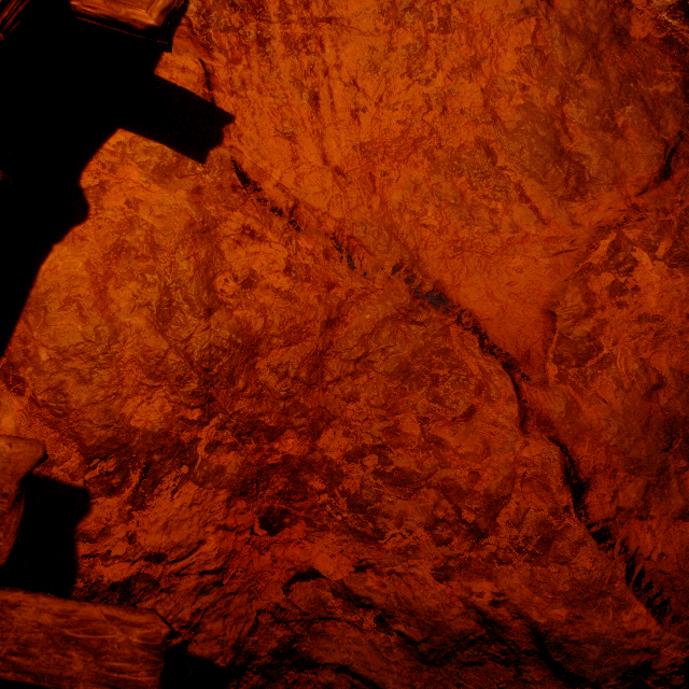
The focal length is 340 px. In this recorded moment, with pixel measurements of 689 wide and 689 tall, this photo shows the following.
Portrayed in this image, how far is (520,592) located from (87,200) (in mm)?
1797

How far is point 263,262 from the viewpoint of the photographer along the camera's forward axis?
123 cm

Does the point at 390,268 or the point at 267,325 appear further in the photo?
the point at 390,268

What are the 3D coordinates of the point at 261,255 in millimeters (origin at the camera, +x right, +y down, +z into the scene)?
(-298, -317, 1230)

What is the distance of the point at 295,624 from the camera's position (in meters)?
1.16

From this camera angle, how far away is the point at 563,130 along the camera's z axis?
1.51 m

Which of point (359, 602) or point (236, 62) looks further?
point (236, 62)

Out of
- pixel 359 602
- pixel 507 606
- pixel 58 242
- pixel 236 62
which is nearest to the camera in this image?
pixel 58 242

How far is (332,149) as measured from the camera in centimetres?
146

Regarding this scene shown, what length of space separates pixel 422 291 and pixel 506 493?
76 centimetres

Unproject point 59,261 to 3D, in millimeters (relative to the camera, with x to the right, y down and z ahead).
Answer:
(-826, -242, 999)

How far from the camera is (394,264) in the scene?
4.53 feet

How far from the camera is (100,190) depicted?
107cm

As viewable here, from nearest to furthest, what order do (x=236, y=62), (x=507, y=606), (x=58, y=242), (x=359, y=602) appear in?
1. (x=58, y=242)
2. (x=507, y=606)
3. (x=359, y=602)
4. (x=236, y=62)

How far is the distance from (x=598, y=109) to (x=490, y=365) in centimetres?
126

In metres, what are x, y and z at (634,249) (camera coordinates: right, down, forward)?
(1.11, -0.37, 1.32)

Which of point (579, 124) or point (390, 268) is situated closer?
point (390, 268)

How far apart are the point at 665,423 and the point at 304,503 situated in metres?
1.26

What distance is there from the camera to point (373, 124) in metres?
1.49

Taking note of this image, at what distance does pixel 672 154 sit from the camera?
142cm

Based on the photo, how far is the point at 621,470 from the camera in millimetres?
1088

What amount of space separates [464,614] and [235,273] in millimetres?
1344

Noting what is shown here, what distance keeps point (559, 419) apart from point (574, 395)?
11 centimetres
